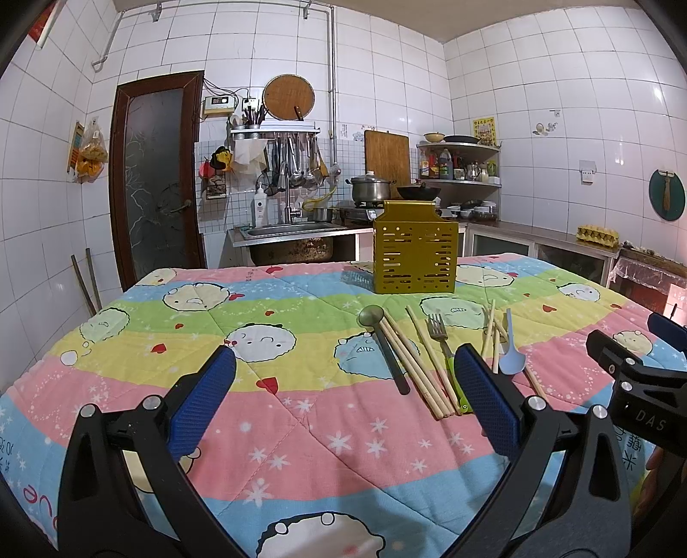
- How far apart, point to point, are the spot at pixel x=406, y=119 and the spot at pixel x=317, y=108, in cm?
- My estimate is 83.0 centimeters.
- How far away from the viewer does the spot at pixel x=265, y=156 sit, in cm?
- Its depth is about 152.3 centimeters.
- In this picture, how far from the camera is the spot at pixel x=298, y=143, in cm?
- About 158.3 centimeters.
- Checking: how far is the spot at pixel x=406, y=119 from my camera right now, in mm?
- Close to 2001 millimeters.
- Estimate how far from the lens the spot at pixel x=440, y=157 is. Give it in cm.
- About 206.5 centimeters.
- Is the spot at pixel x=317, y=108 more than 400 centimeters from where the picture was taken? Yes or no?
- No.
